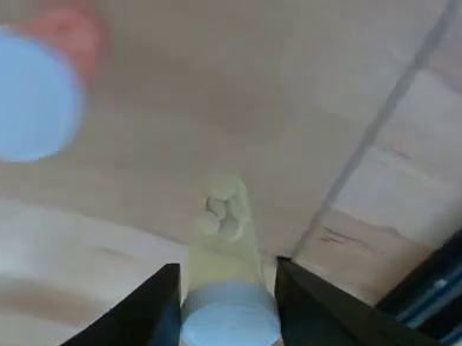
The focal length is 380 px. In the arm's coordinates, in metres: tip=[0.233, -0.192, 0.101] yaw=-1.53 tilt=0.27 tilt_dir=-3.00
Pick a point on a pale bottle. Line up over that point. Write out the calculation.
Pale bottle: pixel (223, 235)
Going straight down, the gripper lands at: (229, 278)
Gap right in the image ~ -0.002 m
Gap up in the image ~ 0.012 m
Image right, in the arm's axes = (cos(yaw), sin(yaw)) = (cos(-1.53), sin(-1.53)) = (0.041, -0.999)
Image up, in the arm's axes = (-sin(yaw), cos(yaw)) = (0.999, 0.041)
Move = gap right * image right + gap up * image up = -0.002 * (0.041, -0.999) + 0.012 * (0.999, 0.041) = (0.012, 0.002) m
New position = tip + move = (0.233, -0.192) + (0.012, 0.002) = (0.245, -0.190) m
Distance to move = sqrt(0.012**2 + 0.002**2) = 0.012 m
Lined up before moving (within 0.02 m)? 0.012 < 0.02, so yes
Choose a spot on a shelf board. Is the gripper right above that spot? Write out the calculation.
Shelf board: pixel (107, 246)
Going straight down, the gripper lands at: (229, 278)
Gap right in the image ~ -0.062 m
Gap up in the image ~ -0.083 m, ignoring height (the point only appears above the landing spot because of the viewpoint)
Image right, in the arm's axes = (cos(yaw), sin(yaw)) = (cos(-1.53), sin(-1.53)) = (0.041, -0.999)
Image up, in the arm's axes = (-sin(yaw), cos(yaw)) = (0.999, 0.041)
Move = gap right * image right + gap up * image up = -0.062 * (0.041, -0.999) + (-0.083) * (0.999, 0.041) = (-0.085, 0.059) m
New position = tip + move = (0.233, -0.192) + (-0.085, 0.059) = (0.148, -0.133) m
Distance to move = sqrt((-0.085)**2 + 0.059**2) = 0.103 m
Lined up (within 0.02 m)? 0.103 >= 0.02, so no
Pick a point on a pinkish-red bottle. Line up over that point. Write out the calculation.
Pinkish-red bottle: pixel (14, 87)
Going straight down, the gripper lands at: (229, 278)
Gap right in the image ~ -0.047 m
Gap up in the image ~ 0.055 m
Image right, in the arm's axes = (cos(yaw), sin(yaw)) = (cos(-1.53), sin(-1.53)) = (0.041, -0.999)
Image up, in the arm's axes = (-sin(yaw), cos(yaw)) = (0.999, 0.041)
Move = gap right * image right + gap up * image up = -0.047 * (0.041, -0.999) + 0.055 * (0.999, 0.041) = (0.053, 0.049) m
New position = tip + move = (0.233, -0.192) + (0.053, 0.049) = (0.286, -0.143) m
Distance to move = sqrt(0.053**2 + 0.049**2) = 0.072 m
Lined up before moving (within 0.02 m)? 0.072 >= 0.02, so no
